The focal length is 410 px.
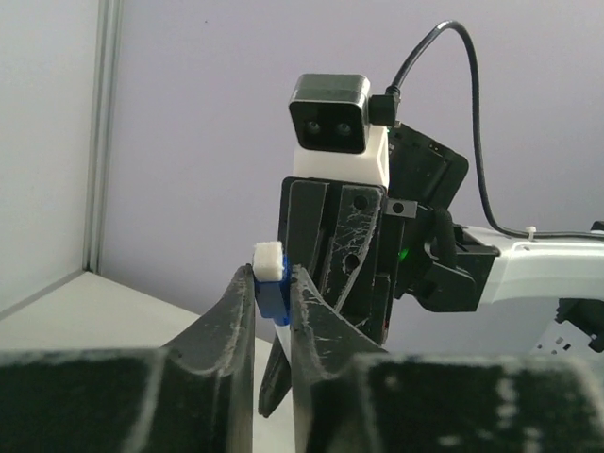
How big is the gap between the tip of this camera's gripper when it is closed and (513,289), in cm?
26.8

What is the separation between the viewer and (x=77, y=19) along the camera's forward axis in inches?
25.95

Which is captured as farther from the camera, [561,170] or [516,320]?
[516,320]

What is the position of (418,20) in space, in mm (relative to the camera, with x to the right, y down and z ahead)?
(180, -320, 638)

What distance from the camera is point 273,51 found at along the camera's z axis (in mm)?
701

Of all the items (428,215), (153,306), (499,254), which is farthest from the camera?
(153,306)

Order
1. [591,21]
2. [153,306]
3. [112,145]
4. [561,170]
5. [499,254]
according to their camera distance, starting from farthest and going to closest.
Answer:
[112,145], [153,306], [561,170], [591,21], [499,254]

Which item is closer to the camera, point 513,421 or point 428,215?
point 513,421

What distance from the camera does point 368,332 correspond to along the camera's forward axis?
21.9cm

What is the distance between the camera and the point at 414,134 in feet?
0.945

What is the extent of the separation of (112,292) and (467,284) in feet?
2.161

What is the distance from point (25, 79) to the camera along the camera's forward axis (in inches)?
23.59

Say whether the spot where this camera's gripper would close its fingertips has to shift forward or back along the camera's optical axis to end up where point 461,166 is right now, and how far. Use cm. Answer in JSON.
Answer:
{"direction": "forward", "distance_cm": 15.0}

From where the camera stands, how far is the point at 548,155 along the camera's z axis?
25.95 inches

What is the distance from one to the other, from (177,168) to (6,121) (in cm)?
30.5

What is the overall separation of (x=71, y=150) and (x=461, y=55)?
70.4 centimetres

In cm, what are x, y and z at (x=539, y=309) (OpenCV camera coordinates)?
(42.5, 14.9, 74.9)

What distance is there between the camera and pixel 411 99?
2.220 ft

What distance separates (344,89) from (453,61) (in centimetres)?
51.2

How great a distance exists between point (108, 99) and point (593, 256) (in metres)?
0.814

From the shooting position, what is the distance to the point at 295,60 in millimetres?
699

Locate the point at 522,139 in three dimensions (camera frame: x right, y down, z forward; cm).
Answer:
(34.8, -13.8, 66.0)

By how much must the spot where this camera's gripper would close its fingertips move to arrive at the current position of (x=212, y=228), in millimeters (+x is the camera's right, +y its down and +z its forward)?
(-179, -13, 697)

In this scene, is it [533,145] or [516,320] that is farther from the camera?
[516,320]

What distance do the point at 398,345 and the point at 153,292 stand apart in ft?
1.845

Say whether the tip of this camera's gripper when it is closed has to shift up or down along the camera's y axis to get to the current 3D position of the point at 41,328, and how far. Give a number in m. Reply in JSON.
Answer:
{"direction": "down", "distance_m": 0.146}

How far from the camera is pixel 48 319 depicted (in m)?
0.643
